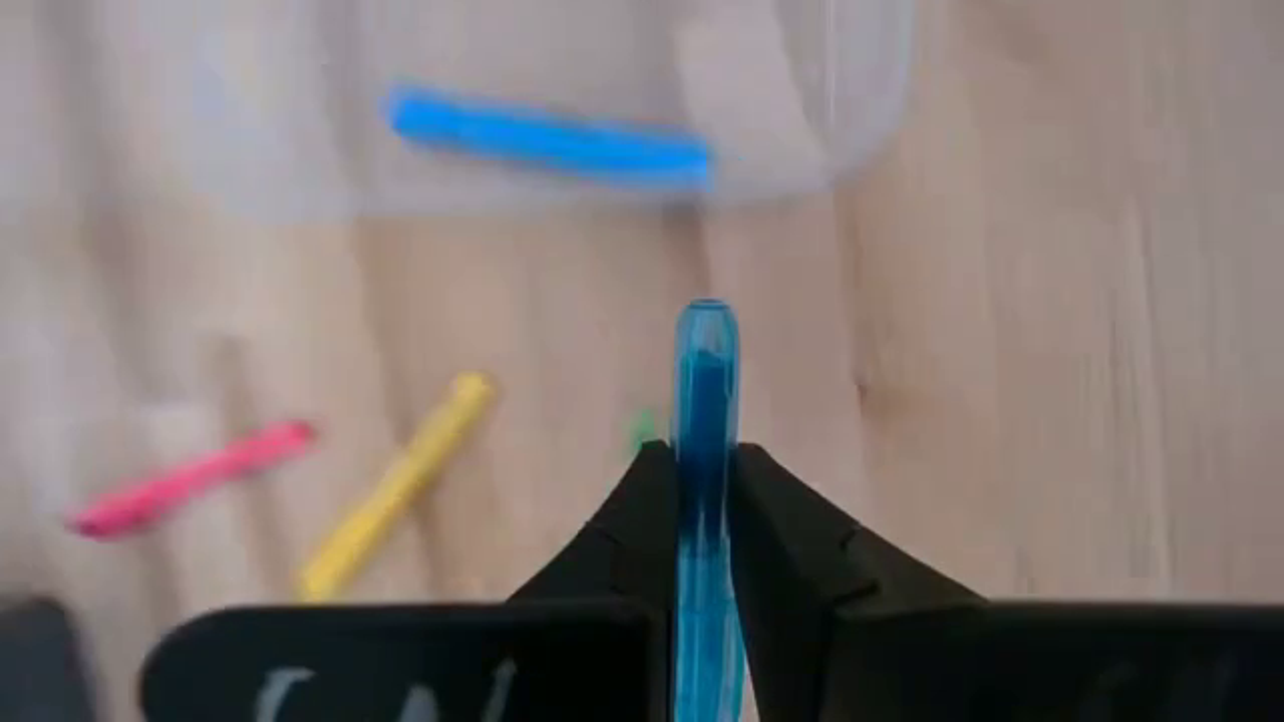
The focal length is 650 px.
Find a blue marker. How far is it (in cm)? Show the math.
Pixel: (622, 153)
Edges: (545, 164), (554, 115)
Size in pixels = sqrt((554 - 545)^2 + (164 - 115)^2) = 50 px
Physical size: about 1.7 cm
Depth = focal length * physical size / size in pixels = 650 * 1.7 / 50 = 22.1 cm
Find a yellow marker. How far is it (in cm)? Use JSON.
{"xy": [368, 524], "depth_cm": 27.0}
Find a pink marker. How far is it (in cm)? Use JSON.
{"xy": [135, 504], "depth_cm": 29.5}
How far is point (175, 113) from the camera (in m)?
0.275
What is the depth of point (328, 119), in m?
0.260
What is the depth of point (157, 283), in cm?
28.8
